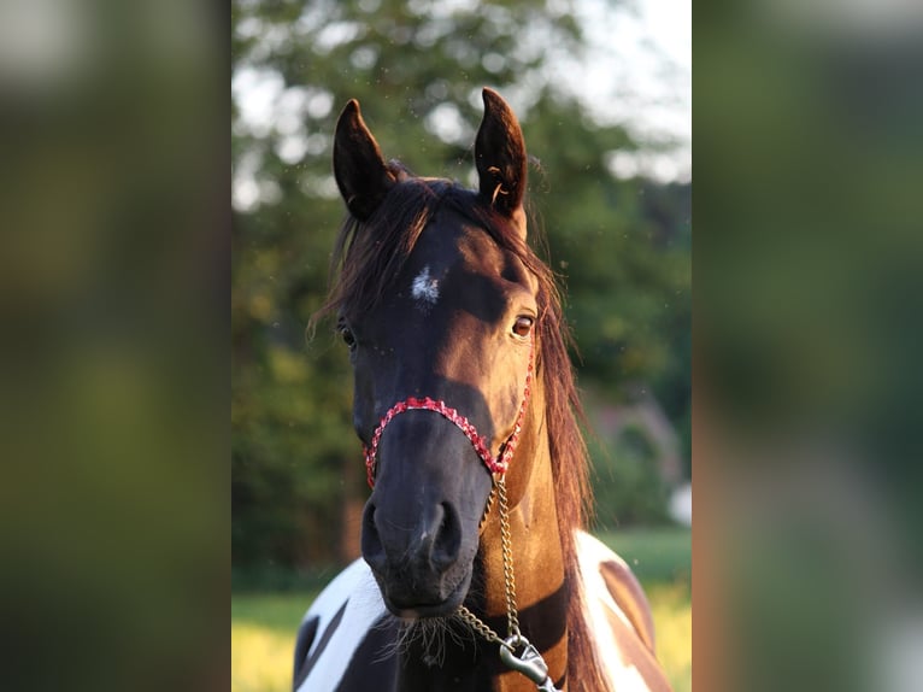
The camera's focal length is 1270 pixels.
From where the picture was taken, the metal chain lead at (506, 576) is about 1.56 m away.
